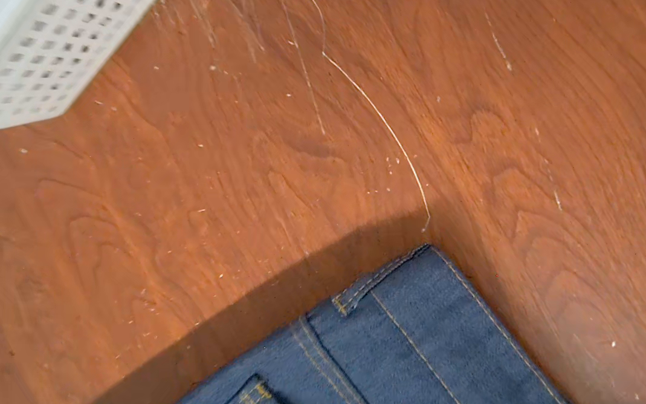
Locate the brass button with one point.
I don't see any brass button in this image.
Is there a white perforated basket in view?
Yes.
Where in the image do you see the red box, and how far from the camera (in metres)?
I can't see the red box here.
